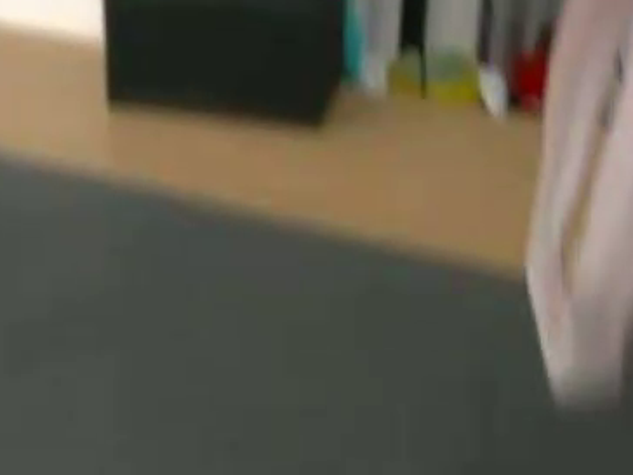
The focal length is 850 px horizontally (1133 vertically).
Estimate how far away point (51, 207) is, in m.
0.647
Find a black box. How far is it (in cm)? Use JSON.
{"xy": [211, 28], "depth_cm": 74.4}
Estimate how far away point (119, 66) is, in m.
0.784
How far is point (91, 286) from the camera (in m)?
0.559
